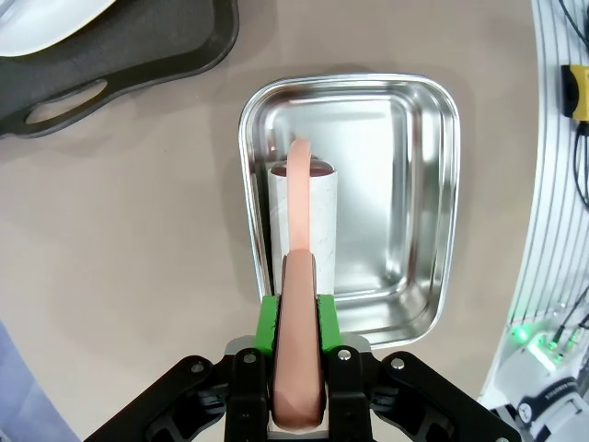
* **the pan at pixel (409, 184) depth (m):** 0.240
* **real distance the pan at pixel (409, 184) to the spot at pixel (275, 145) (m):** 0.104
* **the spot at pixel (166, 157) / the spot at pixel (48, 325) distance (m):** 0.247
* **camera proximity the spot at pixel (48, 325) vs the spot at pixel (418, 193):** spot at pixel (418, 193)
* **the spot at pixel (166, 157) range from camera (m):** 0.233
